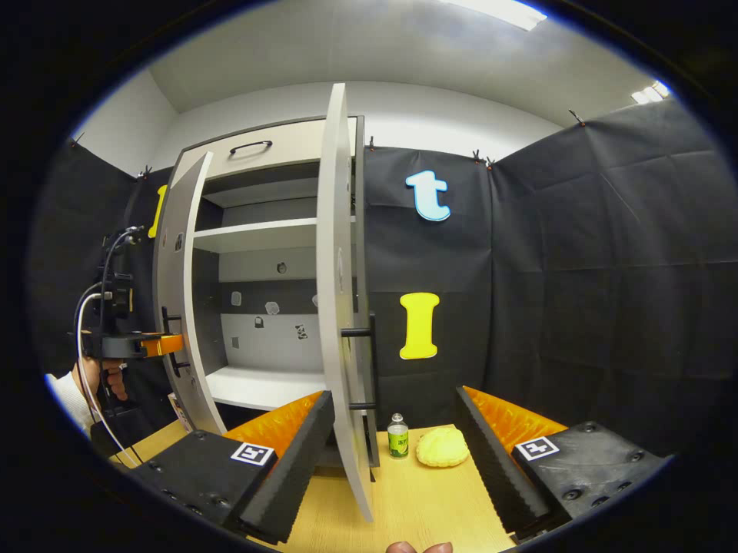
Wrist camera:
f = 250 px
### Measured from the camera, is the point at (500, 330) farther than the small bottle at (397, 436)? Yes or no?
yes

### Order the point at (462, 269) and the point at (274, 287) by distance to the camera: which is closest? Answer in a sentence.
The point at (274, 287) is closer.

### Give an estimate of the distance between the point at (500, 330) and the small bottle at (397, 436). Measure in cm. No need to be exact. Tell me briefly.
About 74 centimeters apart.

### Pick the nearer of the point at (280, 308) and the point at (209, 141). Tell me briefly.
The point at (209, 141), I think.

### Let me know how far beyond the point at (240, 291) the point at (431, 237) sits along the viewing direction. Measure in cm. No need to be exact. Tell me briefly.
About 29 centimeters further away.

